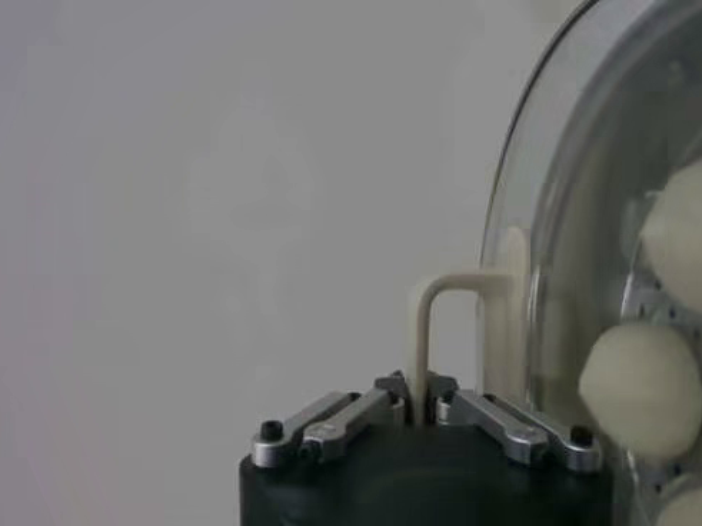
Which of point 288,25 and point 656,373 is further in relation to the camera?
point 288,25

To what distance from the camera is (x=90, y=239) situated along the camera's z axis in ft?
1.72

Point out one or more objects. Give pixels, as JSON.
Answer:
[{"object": "handle", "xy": [466, 280]}]

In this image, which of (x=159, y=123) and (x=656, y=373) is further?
(x=159, y=123)

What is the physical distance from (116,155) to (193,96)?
0.10m

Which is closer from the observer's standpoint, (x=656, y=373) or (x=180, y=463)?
(x=656, y=373)

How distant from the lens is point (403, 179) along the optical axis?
0.50 metres

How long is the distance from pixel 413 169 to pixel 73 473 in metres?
0.49

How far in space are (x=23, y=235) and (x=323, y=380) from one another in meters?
0.35

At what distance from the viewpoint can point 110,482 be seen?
1.741ft

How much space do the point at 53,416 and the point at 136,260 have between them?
0.19 meters

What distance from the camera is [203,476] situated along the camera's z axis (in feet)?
1.73

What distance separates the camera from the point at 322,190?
509 mm

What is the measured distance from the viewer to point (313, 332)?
522 mm

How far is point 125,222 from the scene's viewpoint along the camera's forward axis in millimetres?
520

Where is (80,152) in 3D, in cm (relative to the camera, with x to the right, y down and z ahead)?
(-28.0, -11.6, 51.7)

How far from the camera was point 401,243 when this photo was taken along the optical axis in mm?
510

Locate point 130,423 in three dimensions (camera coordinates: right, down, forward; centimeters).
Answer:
(-23.7, 17.4, 53.0)
